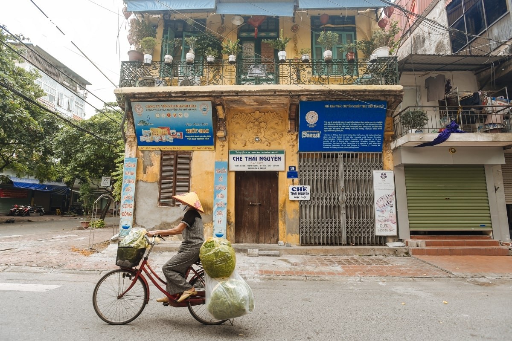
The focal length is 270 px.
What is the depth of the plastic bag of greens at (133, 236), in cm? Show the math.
Edge pixels: (119, 243), (148, 243)
Actual size ≈ 33.5 cm
Size in pixels = 148 - 119 = 29 px
Distance = focal length × actual size / size in pixels = 270 × 33.5 / 29 = 311.9 cm
